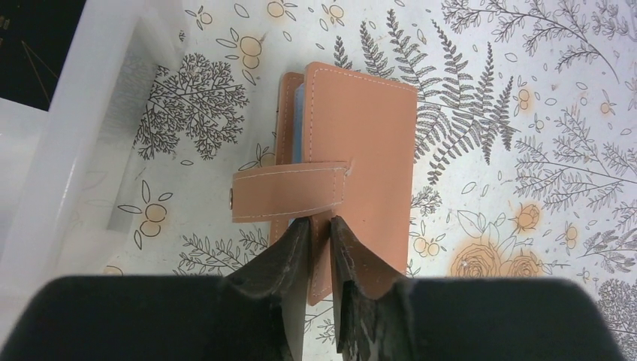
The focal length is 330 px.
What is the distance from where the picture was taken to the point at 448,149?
0.667 feet

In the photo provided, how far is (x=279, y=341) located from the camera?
6.1 cm

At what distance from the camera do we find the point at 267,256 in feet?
0.31

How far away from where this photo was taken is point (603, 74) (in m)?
0.24

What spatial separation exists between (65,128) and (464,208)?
0.671 feet

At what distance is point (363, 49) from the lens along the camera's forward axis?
0.602ft

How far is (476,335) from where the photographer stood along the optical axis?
3.0 cm

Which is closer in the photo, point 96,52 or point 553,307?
point 553,307

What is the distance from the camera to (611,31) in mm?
239

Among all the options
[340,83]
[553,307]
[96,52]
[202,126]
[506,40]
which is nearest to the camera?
[553,307]

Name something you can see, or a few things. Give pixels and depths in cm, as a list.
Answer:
- brown card holder (360,136): 14.7 cm
- floral worktop (525,150): 22.1 cm

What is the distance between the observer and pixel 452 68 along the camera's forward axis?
0.20 meters

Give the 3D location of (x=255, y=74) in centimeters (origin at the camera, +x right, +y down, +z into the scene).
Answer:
(-3.4, -5.6, 16.8)

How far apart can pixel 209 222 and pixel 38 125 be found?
0.09m

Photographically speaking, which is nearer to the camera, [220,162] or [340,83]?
[340,83]

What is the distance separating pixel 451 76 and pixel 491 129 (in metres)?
0.04

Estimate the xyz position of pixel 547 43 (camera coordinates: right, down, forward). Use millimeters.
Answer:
(156, -97, 222)

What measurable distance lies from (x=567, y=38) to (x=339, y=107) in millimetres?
200
